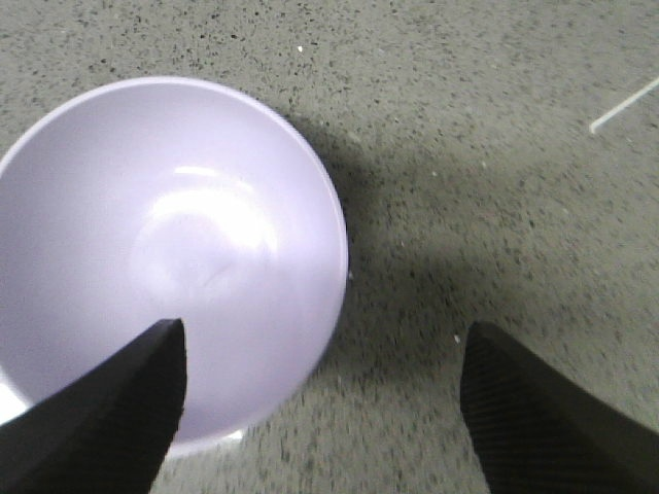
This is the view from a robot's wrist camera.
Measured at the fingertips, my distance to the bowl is six inches.
